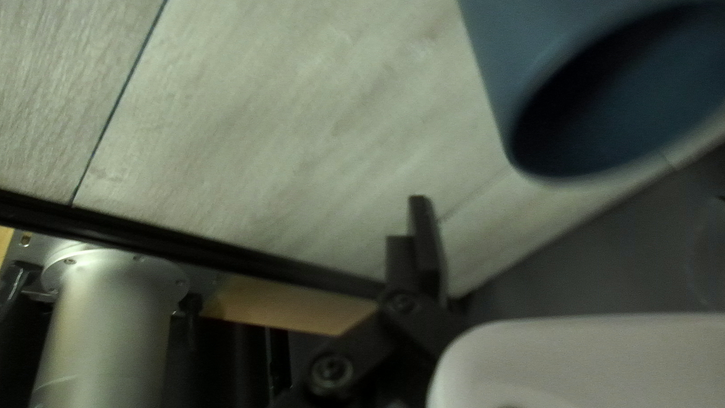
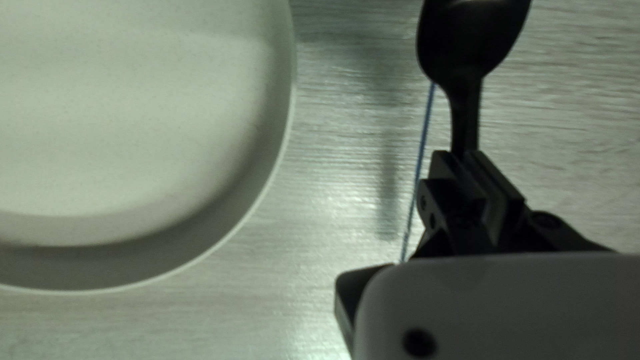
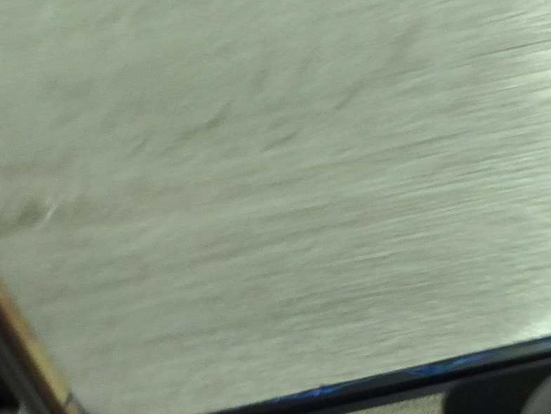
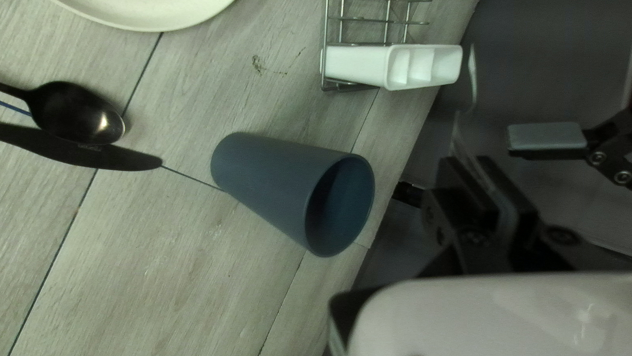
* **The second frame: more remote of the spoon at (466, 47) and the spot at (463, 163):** spot at (463, 163)
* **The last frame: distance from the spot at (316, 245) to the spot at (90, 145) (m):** 0.194
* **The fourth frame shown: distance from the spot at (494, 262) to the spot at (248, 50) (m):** 0.347
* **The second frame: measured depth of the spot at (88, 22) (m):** 0.172
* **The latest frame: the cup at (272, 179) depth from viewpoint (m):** 0.323
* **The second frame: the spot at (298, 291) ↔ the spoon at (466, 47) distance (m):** 0.185
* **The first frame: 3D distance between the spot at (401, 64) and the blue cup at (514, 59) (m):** 0.171
